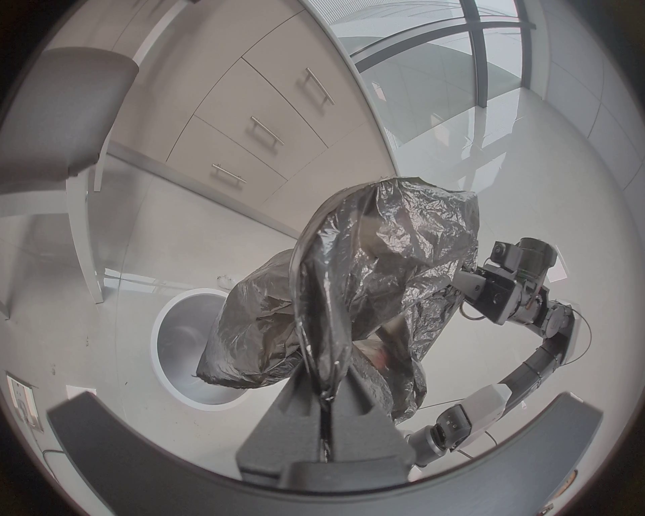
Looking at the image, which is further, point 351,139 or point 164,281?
point 351,139

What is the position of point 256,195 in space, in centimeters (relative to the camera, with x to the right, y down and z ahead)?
(-29.8, -28.9, 74.0)

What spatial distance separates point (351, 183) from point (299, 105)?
1.499 feet

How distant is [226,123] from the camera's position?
42.8cm

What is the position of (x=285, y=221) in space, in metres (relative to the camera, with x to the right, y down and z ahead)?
(-0.204, -0.211, 0.951)

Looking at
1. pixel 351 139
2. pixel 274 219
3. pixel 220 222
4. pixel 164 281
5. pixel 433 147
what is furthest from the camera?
pixel 433 147

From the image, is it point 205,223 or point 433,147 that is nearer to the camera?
point 205,223

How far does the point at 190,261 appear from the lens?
530mm

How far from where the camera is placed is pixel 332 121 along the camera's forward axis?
1.731ft

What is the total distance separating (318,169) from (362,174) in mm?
235

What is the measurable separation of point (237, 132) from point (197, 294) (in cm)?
52.8

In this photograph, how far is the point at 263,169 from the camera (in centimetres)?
63.2

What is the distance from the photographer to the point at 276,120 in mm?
478

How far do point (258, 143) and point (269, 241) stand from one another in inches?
21.73

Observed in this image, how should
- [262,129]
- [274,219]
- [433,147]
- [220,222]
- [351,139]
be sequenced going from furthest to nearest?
1. [433,147]
2. [274,219]
3. [220,222]
4. [351,139]
5. [262,129]

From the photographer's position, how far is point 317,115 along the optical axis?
1.627 feet

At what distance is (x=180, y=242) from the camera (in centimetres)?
52.0

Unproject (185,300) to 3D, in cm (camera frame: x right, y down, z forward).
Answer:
(-25.3, 7.7, 26.6)

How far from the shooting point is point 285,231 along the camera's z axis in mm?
1113

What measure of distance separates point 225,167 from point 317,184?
1.361 feet

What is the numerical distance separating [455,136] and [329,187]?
1.282 m

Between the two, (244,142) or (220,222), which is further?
(220,222)

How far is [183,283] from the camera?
47.5cm
